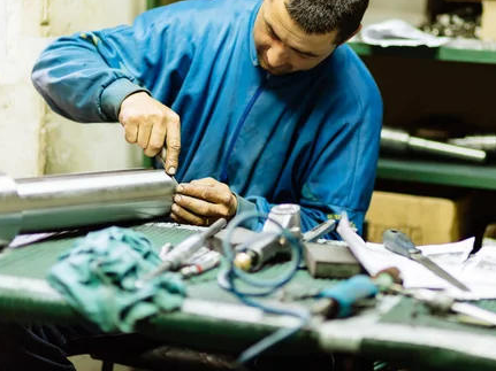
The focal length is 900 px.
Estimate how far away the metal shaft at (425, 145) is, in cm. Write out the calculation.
Edges: (380, 137), (486, 156)
True span ≈ 33.6 cm
Span in pixels = √((486 − 380)² + (156 − 137)²) = 108 px
Depth = focal length × true span / span in pixels = 900 × 33.6 / 108 = 280.0 cm
